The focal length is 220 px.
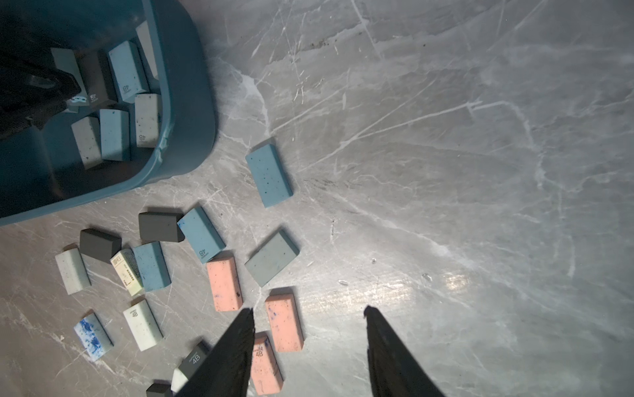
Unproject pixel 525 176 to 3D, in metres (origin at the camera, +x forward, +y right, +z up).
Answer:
(0.153, 0.148, 0.011)

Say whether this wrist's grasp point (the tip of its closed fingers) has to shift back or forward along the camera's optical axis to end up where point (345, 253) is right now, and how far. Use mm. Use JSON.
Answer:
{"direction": "forward", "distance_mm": 90}

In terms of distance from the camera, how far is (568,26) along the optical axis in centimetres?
14.0

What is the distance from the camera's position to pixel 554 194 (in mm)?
150

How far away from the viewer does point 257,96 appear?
7.51 inches

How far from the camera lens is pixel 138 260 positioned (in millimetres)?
223

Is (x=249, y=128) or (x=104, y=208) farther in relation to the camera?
(x=104, y=208)

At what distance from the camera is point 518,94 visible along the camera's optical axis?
14.9 cm

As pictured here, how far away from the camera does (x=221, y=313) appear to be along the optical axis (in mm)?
218

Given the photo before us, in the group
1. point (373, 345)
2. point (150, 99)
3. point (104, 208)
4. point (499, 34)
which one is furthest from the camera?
point (104, 208)

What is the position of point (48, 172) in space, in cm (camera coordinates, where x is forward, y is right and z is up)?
(24.6, -29.0, 2.2)

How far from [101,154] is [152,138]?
0.218ft

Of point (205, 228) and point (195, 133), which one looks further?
point (205, 228)

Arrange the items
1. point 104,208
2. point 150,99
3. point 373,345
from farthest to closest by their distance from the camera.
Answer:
point 104,208
point 150,99
point 373,345

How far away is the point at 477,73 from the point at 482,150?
0.049m

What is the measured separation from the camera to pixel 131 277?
226mm

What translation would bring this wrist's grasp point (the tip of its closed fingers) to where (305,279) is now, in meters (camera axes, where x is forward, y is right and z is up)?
(0.100, -0.005, -0.019)

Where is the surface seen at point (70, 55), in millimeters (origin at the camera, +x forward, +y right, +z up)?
(214, -231, 124)

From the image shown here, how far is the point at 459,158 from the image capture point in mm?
161

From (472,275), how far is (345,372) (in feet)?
0.427

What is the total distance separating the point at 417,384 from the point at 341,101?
6.47 inches

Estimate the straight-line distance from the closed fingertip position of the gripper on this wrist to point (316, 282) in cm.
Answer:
10.1

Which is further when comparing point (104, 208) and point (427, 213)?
point (104, 208)

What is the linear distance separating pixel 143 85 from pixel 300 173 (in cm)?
16.4

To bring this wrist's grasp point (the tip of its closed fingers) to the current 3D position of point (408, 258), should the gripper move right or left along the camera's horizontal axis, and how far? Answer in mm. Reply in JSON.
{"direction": "right", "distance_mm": 77}

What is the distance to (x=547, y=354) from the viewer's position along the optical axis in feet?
0.521

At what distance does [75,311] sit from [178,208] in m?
0.196
